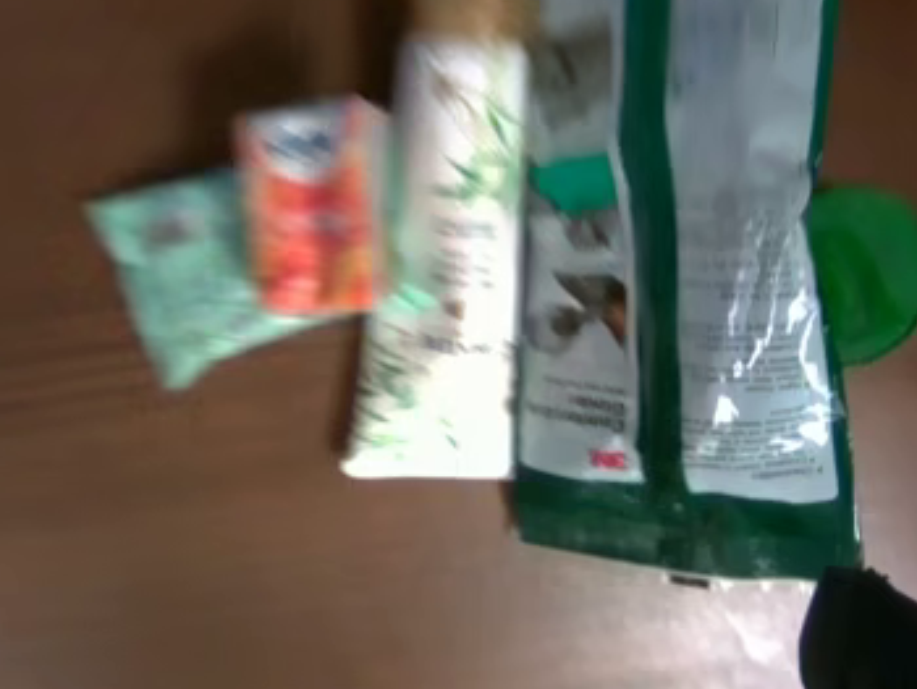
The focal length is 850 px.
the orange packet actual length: 0.074 meters
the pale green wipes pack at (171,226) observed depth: 0.333 meters
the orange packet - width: 0.050 meters
